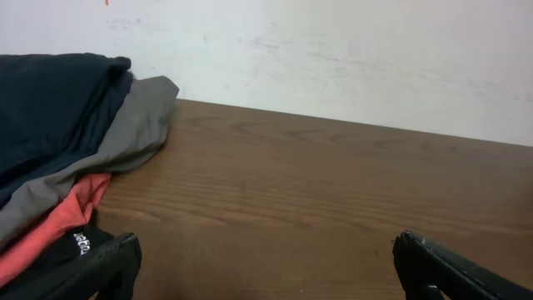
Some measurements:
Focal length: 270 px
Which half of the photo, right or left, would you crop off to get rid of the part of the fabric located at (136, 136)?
left
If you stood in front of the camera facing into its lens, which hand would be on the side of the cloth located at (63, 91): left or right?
right
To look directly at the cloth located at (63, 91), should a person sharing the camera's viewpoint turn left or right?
left
